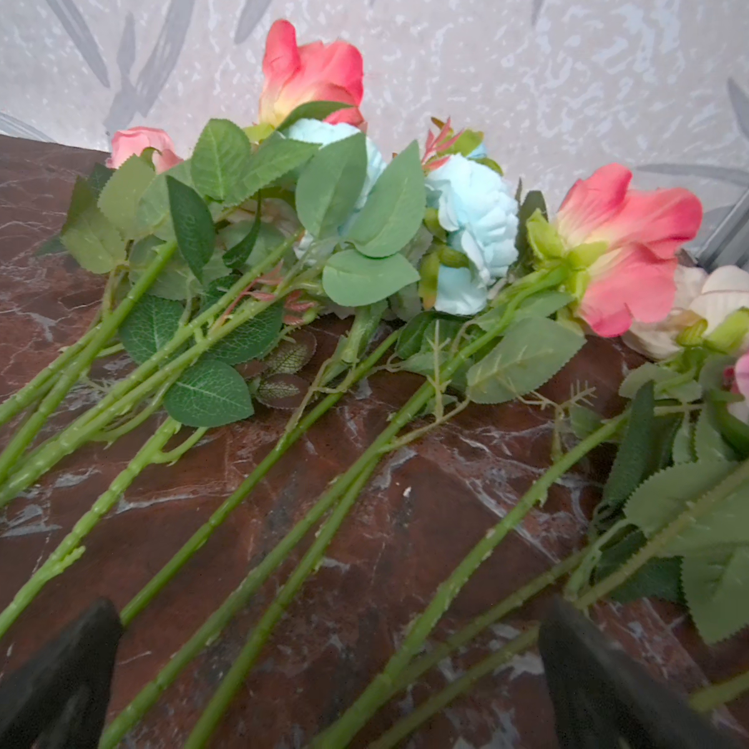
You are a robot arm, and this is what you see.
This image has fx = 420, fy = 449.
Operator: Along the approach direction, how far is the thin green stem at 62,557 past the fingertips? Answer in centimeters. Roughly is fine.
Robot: 5 cm
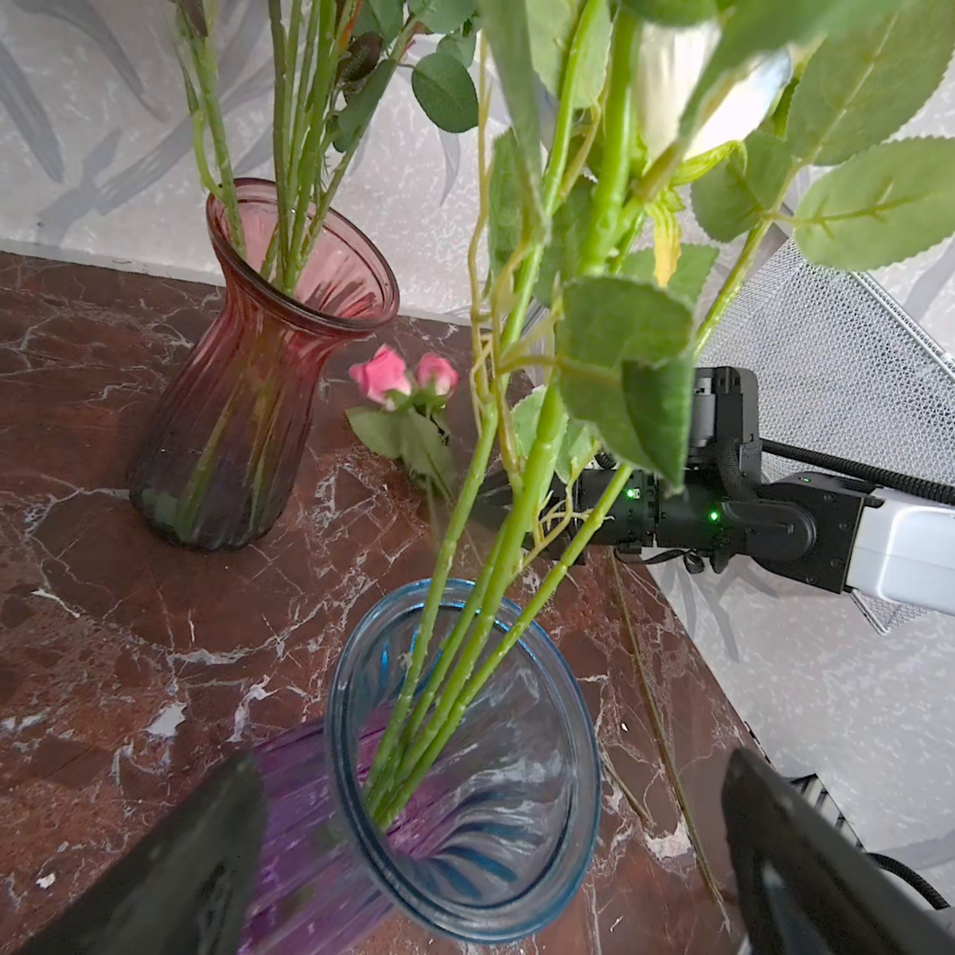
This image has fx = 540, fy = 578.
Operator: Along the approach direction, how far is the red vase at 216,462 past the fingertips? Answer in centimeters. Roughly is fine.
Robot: 24 cm
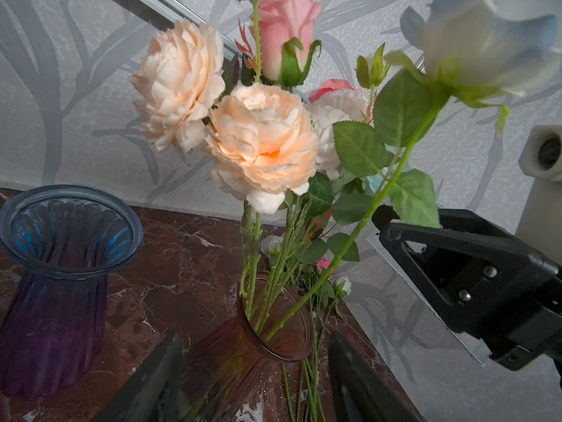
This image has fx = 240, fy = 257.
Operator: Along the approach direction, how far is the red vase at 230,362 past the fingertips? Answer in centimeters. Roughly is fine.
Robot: 10 cm
